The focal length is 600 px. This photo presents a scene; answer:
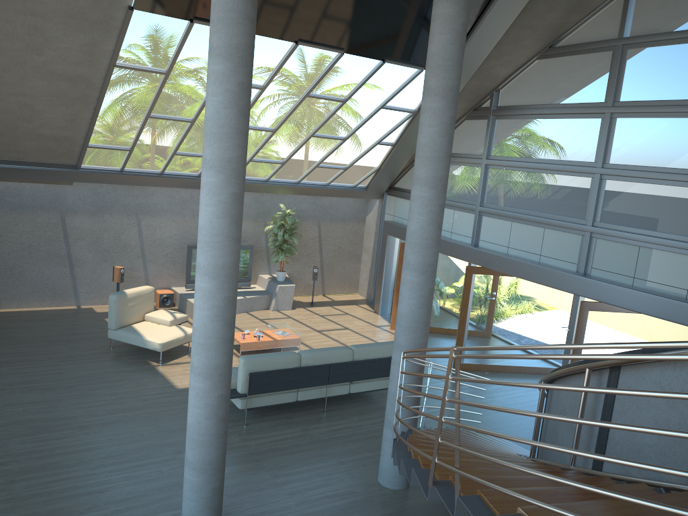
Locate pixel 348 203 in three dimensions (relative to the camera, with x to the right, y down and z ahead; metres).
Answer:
(0.12, -1.45, 15.77)

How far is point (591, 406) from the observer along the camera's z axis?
4.10 m

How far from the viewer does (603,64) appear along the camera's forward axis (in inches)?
351

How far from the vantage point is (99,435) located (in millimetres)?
7386

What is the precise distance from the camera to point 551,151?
9.76 m

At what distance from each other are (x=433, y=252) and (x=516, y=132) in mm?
5027

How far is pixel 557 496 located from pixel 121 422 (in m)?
6.34

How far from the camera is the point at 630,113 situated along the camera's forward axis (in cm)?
853

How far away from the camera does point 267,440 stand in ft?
25.2

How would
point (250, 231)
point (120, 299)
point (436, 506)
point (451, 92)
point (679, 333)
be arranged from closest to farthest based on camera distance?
point (451, 92) → point (436, 506) → point (679, 333) → point (120, 299) → point (250, 231)

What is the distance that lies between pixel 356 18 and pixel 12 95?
16.8 ft

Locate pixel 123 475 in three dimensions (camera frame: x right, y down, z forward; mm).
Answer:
(-2429, 2399, 6577)

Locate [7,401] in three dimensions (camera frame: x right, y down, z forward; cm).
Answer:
(-454, 194, 805)

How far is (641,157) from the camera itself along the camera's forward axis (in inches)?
332

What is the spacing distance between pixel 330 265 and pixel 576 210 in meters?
7.72

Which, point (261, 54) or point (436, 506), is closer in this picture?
point (436, 506)

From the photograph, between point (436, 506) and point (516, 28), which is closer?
point (436, 506)

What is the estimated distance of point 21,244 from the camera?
39.2ft

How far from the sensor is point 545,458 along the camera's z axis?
5.03 m

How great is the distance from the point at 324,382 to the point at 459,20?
5.12m

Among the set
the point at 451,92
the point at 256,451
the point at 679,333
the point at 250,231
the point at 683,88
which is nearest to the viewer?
the point at 451,92

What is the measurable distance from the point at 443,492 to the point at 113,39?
725 cm

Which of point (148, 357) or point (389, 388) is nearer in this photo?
point (389, 388)
